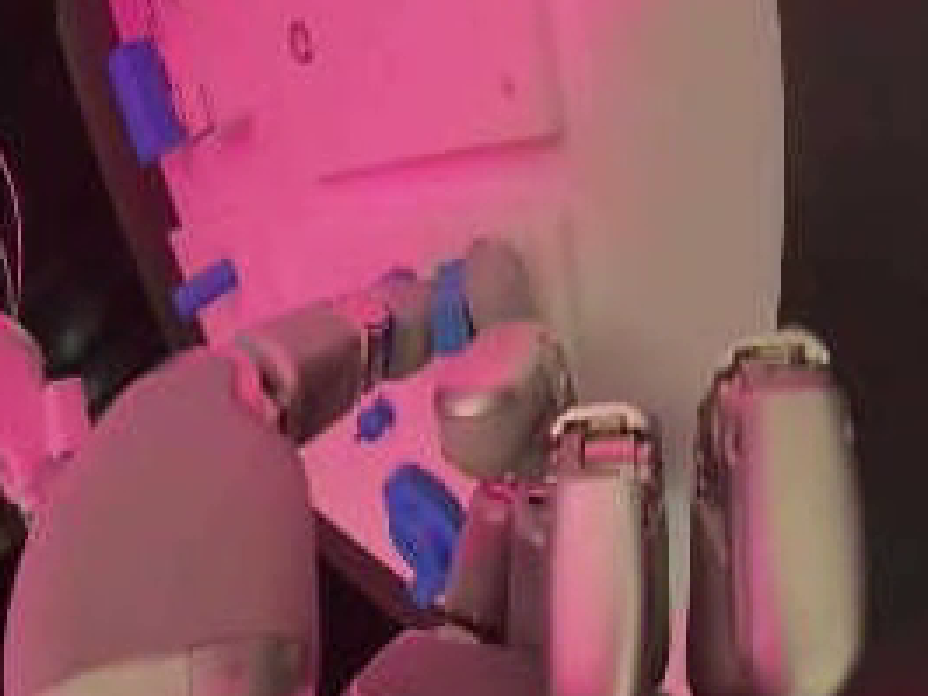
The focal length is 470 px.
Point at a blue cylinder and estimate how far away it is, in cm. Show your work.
Pixel: (145, 96)
Edge pixels: (126, 44), (164, 157)
Size in the image = √((164 - 126)² + (157 - 44)²) = 119 px
Physical size ≈ 6.4 cm
Distance = focal length · physical size / size in the image = 470 · 6.4 / 119 = 25.3 cm
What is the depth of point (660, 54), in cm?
8.5
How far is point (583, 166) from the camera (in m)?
0.109
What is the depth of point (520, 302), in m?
0.127
